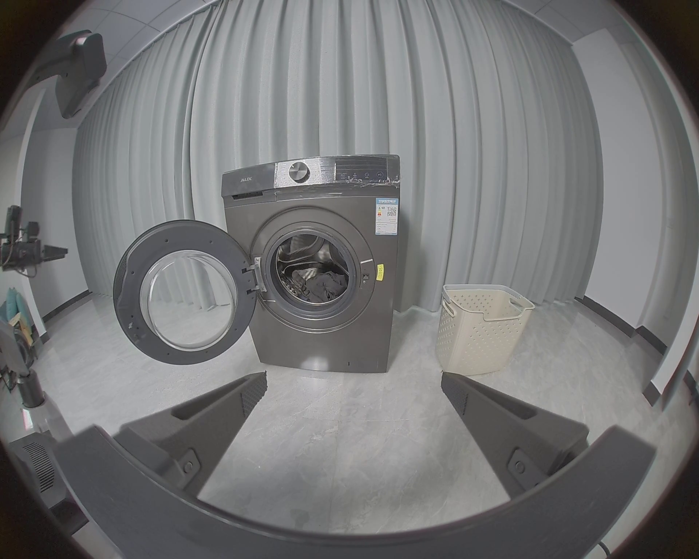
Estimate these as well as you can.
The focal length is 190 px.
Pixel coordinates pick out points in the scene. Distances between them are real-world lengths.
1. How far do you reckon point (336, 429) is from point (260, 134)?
151.9 centimeters
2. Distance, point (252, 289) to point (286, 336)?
24.8 centimeters
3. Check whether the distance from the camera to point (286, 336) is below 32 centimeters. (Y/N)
N
